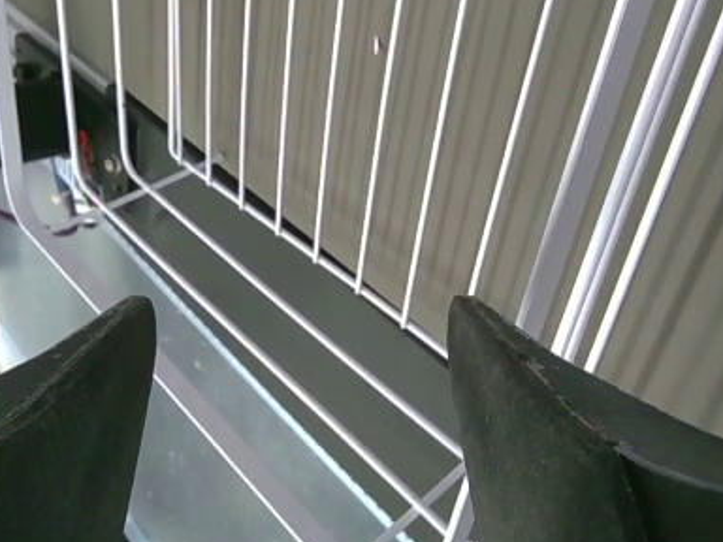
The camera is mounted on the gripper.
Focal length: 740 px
Please tell me whether pixel <87, 285> or pixel <223, 484> is farther from the camera. -> Pixel <223, 484>
Which has the larger distance to the camera, pixel <705, 189> or pixel <72, 303>? -> Pixel <72, 303>
Tell me the distance from the camera to pixel <669, 189>. -> 23.7 cm
Distance, pixel <72, 303> to pixel <87, 285>? -> 39.1 cm
How far from the camera would you say pixel <174, 379> is? -> 30.9 cm
